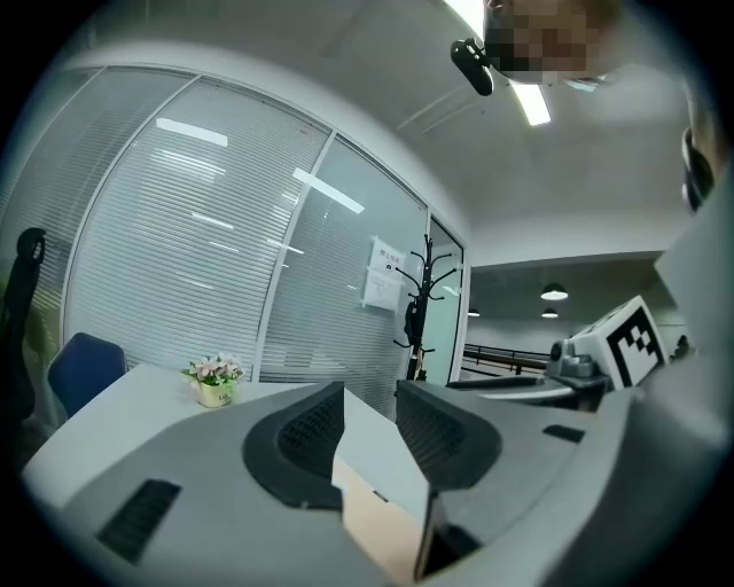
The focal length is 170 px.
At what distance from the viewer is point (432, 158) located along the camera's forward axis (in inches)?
66.12

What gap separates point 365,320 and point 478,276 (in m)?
5.259

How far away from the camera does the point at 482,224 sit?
208.4 centimetres

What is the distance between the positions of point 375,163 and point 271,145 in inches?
30.26

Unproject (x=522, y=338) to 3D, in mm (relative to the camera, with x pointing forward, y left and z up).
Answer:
(4203, -4735, -1404)

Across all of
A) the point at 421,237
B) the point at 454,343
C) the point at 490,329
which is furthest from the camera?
the point at 490,329

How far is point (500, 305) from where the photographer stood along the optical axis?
4.880m

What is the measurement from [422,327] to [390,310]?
29.0 centimetres

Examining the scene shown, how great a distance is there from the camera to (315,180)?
2.906 feet

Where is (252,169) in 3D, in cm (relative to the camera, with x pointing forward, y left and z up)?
(67.2, 59.3, 63.9)

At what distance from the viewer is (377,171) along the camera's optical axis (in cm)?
118.1

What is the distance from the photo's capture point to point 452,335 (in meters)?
1.852

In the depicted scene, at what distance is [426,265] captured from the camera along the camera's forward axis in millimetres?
1041

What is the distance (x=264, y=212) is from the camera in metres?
0.725

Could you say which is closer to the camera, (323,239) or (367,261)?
(323,239)

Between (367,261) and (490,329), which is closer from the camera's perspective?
(367,261)

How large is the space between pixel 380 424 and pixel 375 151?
1761 millimetres

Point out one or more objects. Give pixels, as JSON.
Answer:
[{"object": "folder", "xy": [384, 522]}]
